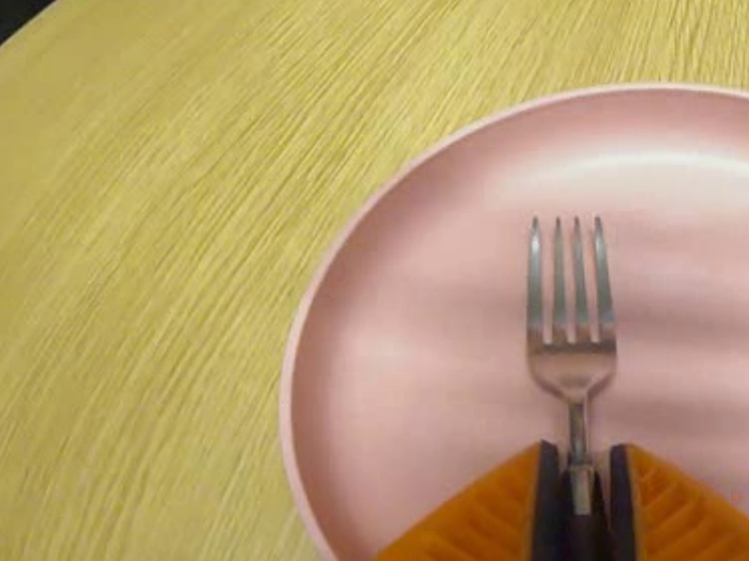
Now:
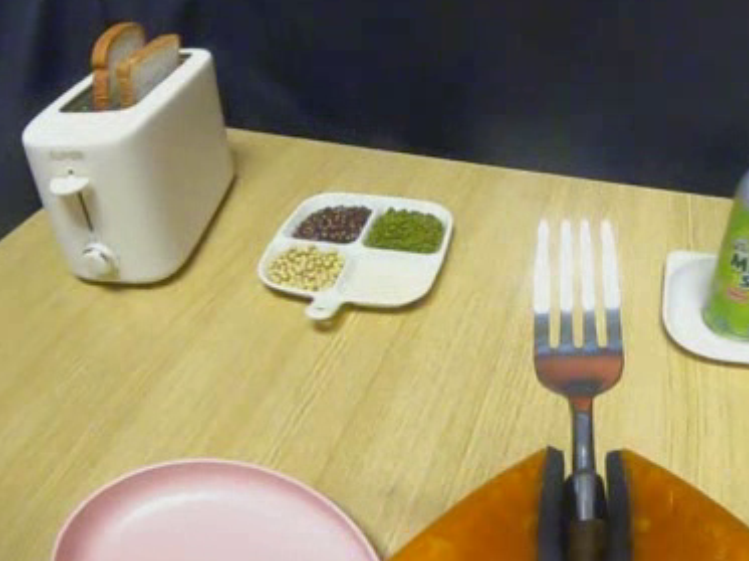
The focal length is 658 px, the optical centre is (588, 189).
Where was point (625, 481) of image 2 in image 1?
on the gripper
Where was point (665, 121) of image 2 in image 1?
out of view
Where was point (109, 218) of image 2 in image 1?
out of view
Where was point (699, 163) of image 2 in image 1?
out of view
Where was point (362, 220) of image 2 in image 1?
out of view
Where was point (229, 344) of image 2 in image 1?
out of view
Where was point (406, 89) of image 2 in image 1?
out of view
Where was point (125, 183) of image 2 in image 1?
out of view
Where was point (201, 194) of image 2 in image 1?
out of view
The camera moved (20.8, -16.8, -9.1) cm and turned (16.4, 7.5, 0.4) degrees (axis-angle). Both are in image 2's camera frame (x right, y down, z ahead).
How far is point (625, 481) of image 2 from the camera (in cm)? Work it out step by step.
Match in image 1: it moves with the camera, so can't triangulate
Estimated depth ≈ 12.1 cm
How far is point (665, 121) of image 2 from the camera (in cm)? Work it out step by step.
Match in image 1: out of view, so can't triangulate
Estimated depth ≈ 77.8 cm
